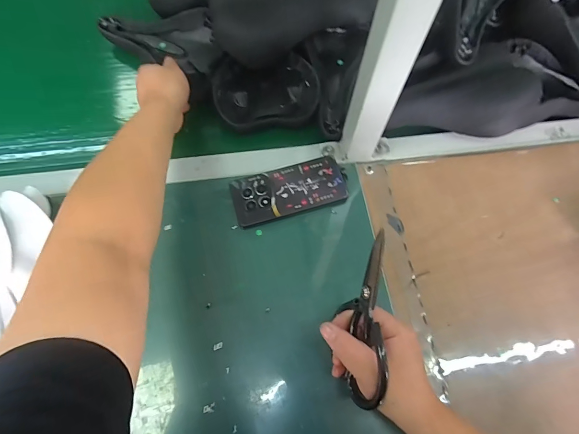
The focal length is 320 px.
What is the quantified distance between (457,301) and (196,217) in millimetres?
372

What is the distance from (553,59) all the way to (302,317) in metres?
0.565

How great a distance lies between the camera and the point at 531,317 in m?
0.412

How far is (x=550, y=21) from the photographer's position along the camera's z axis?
0.497 m

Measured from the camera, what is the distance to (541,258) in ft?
1.438

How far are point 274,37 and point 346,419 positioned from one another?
534mm

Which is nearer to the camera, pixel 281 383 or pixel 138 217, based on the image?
pixel 138 217

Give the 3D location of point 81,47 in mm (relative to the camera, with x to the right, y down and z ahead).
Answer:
(-489, -399, 756)

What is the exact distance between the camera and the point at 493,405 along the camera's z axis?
0.367 meters

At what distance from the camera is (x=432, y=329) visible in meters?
0.403

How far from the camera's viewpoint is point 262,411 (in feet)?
1.203

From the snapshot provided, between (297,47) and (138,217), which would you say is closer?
(138,217)

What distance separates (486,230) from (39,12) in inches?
39.49

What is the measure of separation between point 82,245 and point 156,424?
239 millimetres

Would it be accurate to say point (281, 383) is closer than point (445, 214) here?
Yes

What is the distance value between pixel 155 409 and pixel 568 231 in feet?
1.939

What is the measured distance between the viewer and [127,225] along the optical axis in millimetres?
286

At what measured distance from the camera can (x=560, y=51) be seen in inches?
19.70

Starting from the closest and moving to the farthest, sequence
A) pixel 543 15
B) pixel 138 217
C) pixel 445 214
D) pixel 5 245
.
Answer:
pixel 138 217 < pixel 5 245 < pixel 445 214 < pixel 543 15

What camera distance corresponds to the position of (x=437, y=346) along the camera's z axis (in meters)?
0.397

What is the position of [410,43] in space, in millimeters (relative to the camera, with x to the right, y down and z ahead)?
(115, -165, 307)

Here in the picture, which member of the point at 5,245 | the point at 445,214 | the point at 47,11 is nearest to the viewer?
the point at 5,245

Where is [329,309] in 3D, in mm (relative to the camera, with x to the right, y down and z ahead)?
(51, 118, 413)
